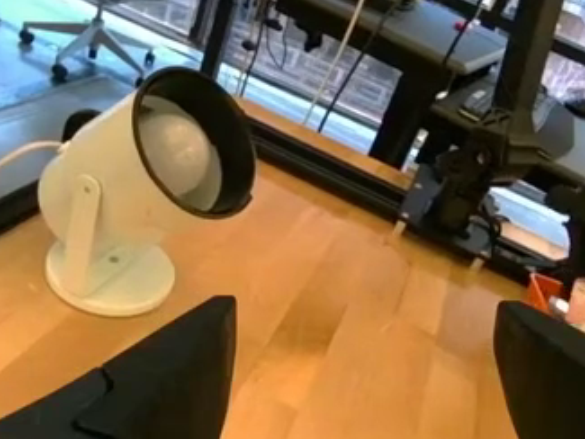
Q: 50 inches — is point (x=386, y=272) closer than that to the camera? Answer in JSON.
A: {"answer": true}
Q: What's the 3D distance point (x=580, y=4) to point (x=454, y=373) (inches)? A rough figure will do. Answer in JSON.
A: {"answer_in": 121}
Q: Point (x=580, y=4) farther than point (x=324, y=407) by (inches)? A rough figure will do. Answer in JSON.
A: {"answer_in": 99}
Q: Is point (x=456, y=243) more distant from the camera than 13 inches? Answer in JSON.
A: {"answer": true}
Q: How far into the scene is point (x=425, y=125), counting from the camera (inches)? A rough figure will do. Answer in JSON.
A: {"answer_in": 43}
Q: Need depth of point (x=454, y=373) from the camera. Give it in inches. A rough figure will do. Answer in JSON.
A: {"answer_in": 21}
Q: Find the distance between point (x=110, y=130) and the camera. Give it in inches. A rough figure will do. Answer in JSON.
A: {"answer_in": 15}
